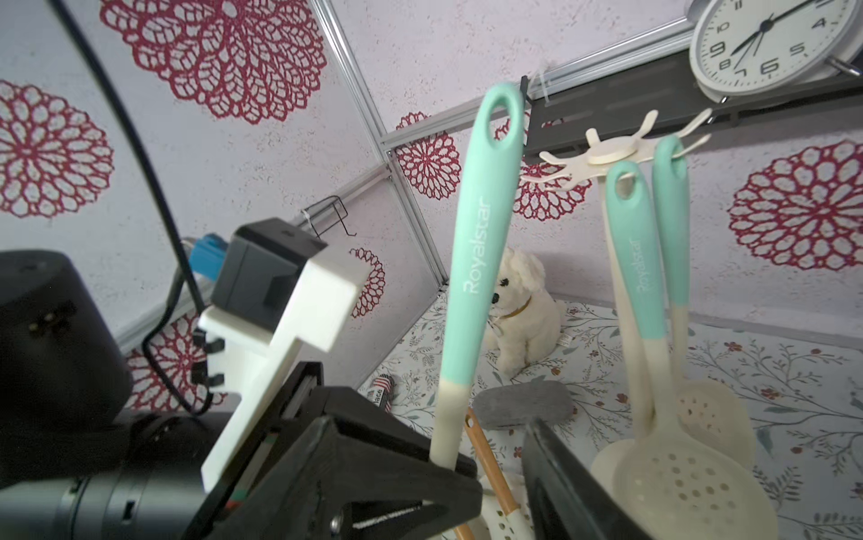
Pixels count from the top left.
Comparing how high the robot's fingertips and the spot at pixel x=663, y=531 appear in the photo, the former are higher.
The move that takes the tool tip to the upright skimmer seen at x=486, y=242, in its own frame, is 1.8 centimeters right, 4.9 centimeters up and 3.0 centimeters forward.
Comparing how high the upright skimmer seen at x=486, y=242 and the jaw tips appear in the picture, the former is higher.
